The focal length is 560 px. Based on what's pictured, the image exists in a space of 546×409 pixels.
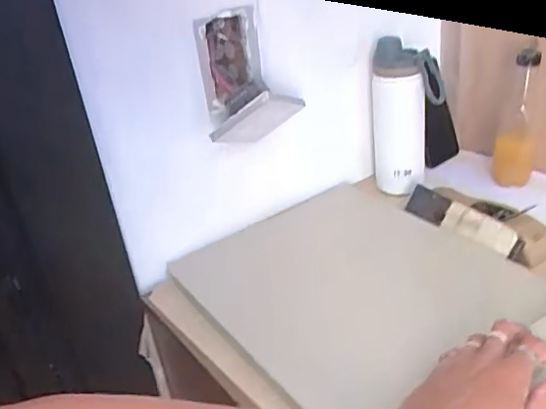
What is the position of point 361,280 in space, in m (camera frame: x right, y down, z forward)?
(0.131, 0.112, 0.821)

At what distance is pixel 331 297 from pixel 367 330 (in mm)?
79

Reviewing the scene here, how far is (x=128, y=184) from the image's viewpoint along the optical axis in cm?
101.6

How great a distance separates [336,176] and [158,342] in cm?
47.4

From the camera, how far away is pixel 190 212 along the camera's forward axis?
1006mm

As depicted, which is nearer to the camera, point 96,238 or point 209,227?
point 96,238

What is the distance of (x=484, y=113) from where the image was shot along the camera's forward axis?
1.015m

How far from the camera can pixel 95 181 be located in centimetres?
60.4

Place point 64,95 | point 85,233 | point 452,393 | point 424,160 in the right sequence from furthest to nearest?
point 424,160 → point 85,233 → point 64,95 → point 452,393

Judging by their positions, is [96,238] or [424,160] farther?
[424,160]

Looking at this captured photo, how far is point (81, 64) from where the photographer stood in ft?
2.057

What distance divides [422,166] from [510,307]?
28.1 cm

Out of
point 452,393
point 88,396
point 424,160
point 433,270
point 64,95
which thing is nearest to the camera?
point 88,396

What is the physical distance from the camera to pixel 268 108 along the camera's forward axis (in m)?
0.693

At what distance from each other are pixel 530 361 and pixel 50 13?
51.9 centimetres

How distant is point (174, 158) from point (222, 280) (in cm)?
20.6

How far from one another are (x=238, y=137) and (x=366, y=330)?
1.152 ft

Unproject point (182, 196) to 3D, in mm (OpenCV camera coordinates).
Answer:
(-157, -14, 964)

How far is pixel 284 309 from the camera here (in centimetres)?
81.2

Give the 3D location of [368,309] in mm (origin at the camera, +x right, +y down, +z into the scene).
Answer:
(142, 155, 828)

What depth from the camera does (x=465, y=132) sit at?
1035 mm

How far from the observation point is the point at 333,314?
2.715ft

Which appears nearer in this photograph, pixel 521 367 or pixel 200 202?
pixel 521 367
